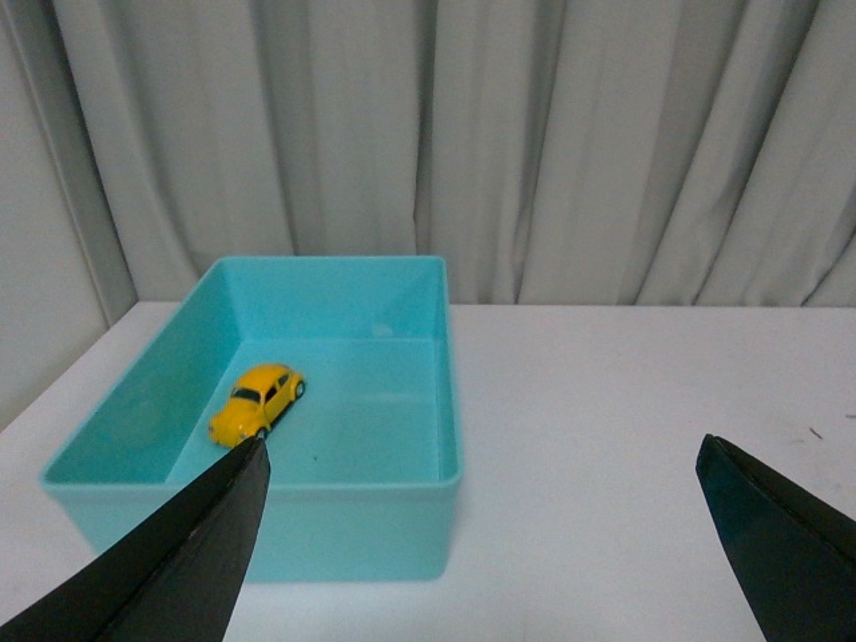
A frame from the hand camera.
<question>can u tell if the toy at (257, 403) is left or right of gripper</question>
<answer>Hmm, left.</answer>
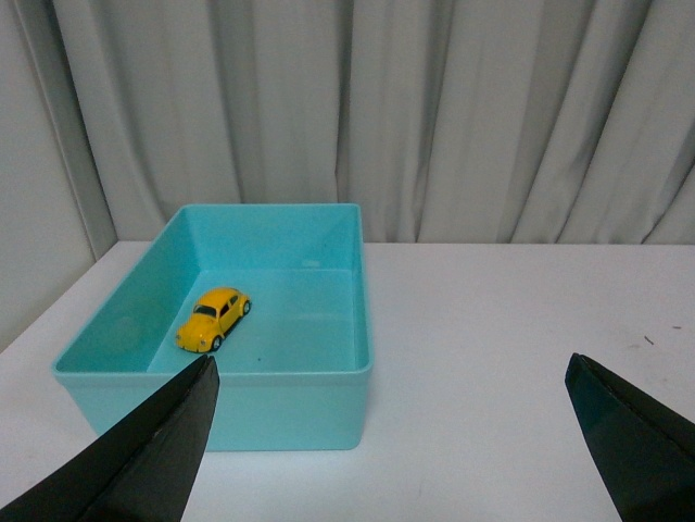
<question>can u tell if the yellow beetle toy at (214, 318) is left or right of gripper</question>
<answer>Hmm, left.</answer>
